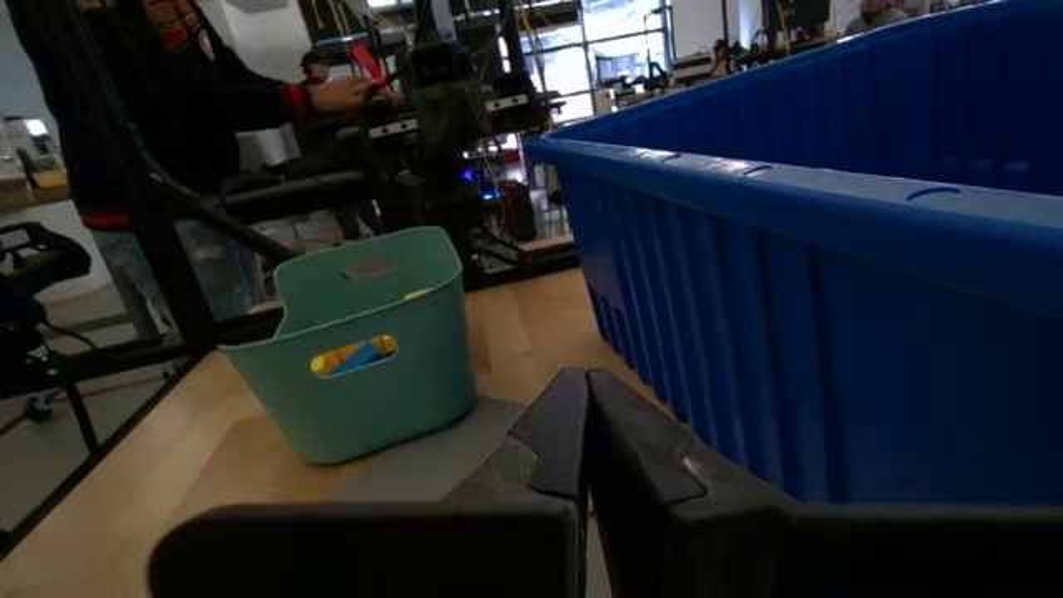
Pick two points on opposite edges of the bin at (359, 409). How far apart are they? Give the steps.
Actual span ≈ 16.0 cm
Edge pixels: (249, 383), (463, 312)
Span in the image = √((463 - 249)² + (383 - 312)²) = 225 px
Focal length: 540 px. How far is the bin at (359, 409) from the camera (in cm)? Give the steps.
Distance from the camera = focal length × actual span / span in the image = 540 × 16.0 / 225 = 38.4 cm
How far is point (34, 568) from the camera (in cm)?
37.9
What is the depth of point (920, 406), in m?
0.147
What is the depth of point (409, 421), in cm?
42.1
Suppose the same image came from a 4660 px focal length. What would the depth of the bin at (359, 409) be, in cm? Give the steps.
Distance from the camera = focal length × actual span / span in the image = 4660 × 16.0 / 225 = 331.4 cm
